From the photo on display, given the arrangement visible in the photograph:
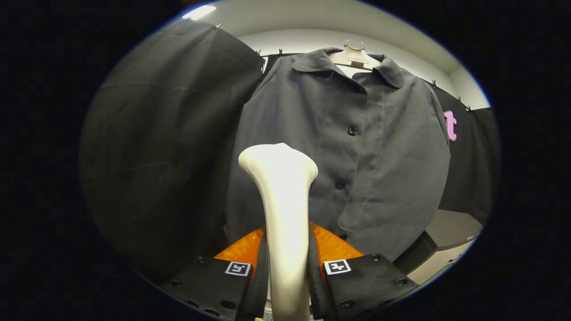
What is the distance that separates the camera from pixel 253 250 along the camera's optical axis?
88mm

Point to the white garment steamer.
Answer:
(285,214)

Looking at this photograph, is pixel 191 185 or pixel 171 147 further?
pixel 191 185

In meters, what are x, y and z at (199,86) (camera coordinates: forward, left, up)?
(0.525, 0.461, 0.467)

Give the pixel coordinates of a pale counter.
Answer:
(450, 229)

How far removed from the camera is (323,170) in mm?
233

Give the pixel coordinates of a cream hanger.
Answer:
(355, 55)

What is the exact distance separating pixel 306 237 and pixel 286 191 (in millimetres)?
48

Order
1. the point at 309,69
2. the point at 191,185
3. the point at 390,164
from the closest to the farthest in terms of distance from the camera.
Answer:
the point at 390,164
the point at 309,69
the point at 191,185

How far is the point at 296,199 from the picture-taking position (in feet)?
0.401

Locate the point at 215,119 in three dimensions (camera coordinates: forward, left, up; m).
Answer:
(0.693, 0.411, 0.298)

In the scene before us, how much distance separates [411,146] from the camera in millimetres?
190

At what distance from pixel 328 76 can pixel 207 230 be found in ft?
3.234

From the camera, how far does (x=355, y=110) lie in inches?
8.54

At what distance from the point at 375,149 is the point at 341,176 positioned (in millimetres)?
78

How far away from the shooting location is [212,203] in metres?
0.748

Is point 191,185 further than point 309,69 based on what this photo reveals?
Yes

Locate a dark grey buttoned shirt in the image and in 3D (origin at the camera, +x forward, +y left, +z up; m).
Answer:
[357,156], at (0.213, -0.105, 0.018)

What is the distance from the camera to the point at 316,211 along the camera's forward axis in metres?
0.234

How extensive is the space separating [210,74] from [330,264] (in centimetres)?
94.9

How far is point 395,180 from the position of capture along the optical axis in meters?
0.201
